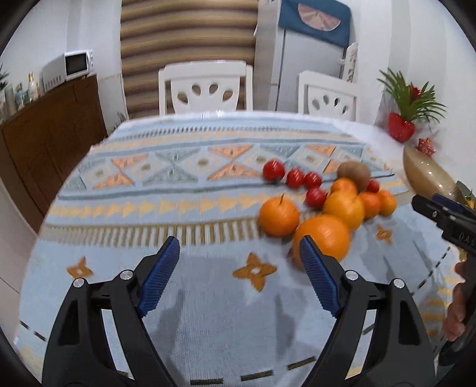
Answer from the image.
Should a gripper that must stay clear of the red tomato at (273, 170) avoid moving right from the kiwi, as seen by the camera? no
To look directly at the kiwi, should a person facing the camera head-on turn left or right? left
